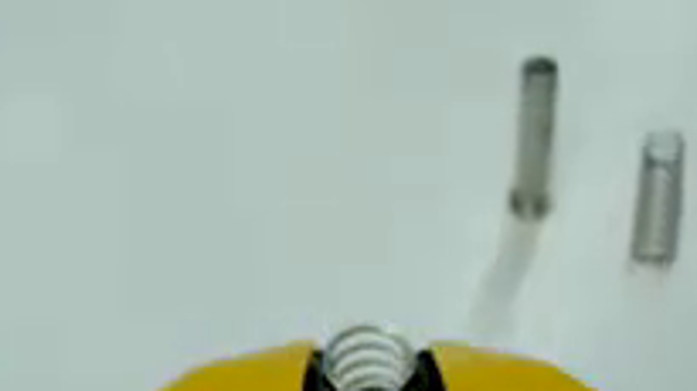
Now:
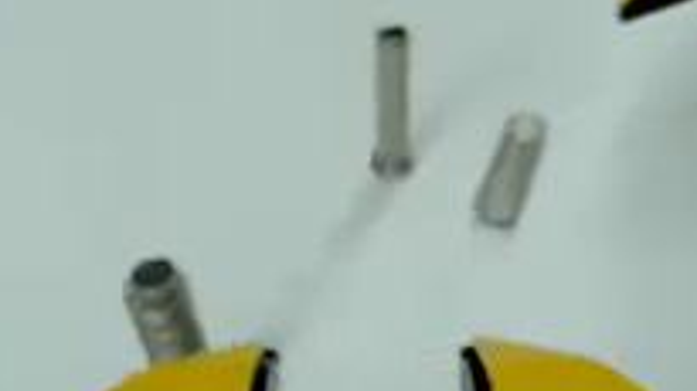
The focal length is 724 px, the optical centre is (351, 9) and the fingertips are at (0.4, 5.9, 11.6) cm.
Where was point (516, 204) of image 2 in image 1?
[670, 236]
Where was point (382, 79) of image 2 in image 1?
[524, 116]
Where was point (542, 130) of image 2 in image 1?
[680, 147]
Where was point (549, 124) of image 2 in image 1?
[684, 138]
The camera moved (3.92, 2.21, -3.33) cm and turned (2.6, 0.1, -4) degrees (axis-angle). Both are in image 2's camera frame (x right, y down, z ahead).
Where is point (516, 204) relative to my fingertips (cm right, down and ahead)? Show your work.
Same point in image 1: (670, 236)
Lens distortion: too large to triangulate
Depth by eye ≈ 24.1 cm
Right of the camera ≈ 5.7 cm
Down from the camera ≈ 6.8 cm
Offset = (right, down, depth) - fingertips = (5.7, 6.8, 24.1) - (0.4, 5.9, 11.6) = (5.3, 0.9, 12.5) cm
Between the fingers? no
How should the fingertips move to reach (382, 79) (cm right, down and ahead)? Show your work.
Same point in image 1: (524, 116)
Lens distortion: small
Corrected for the turn = (524, 116) rotated by (-2.6, -0.1, 4) degrees = (515, 162)
Parallax in x = 515 - 382 = 133 px
Pixels from centre = 515 - 351 = 164 px
Depth = (focal length * move right - pixels from centre * move ahead) / parallax = (724 * 3.92 - 164 * (-3.33)) / 133 = (2838.08 - (-546.12)) / 133 = 3384.2 / 133 = 25.4 cm
Right of the camera = (x - centre x) * depth / focal length = (382 - 351) * 25.4 / 724 = 1.1 cm
Down from the camera = (y - centre y) * depth / focal length = (79 - 9) * 25.4 / 724 = 2.5 cm
Offset = (right, down, depth) - fingertips = (1.1, 2.5, 25.4) - (0.4, 5.9, 11.6) = (0.7, -3.4, 13.8) cm
Between the fingers? no
